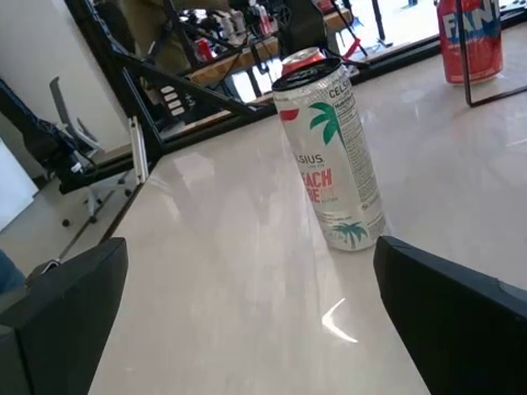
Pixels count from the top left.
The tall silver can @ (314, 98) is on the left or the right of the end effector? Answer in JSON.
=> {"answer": "right"}
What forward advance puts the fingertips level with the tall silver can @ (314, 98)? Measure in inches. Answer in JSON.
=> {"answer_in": 6.5}
